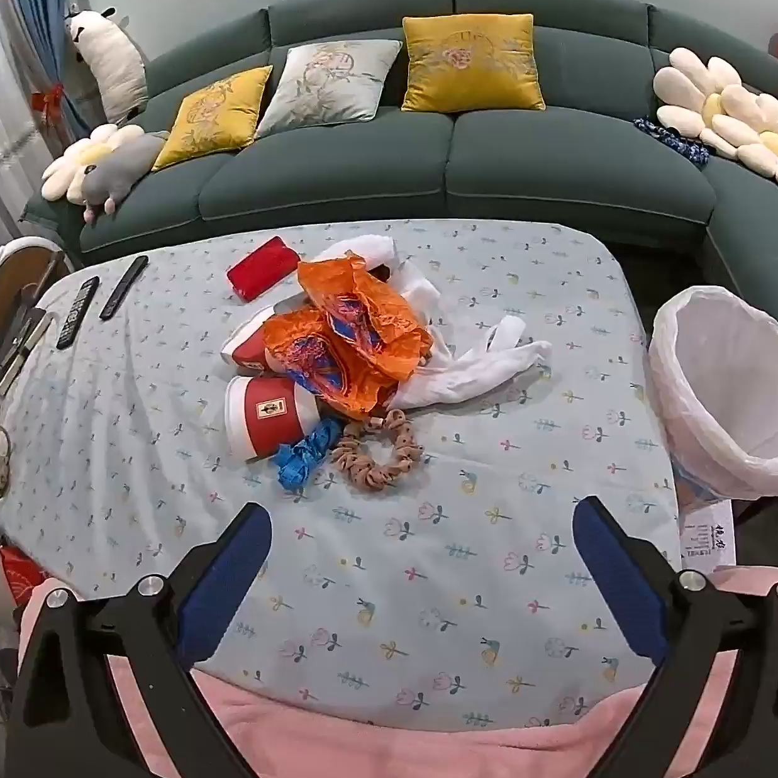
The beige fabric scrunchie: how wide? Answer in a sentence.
Measured across, the beige fabric scrunchie comes to 6.8 centimeters.
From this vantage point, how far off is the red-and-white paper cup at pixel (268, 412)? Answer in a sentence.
The depth of the red-and-white paper cup at pixel (268, 412) is 32.3 centimeters.
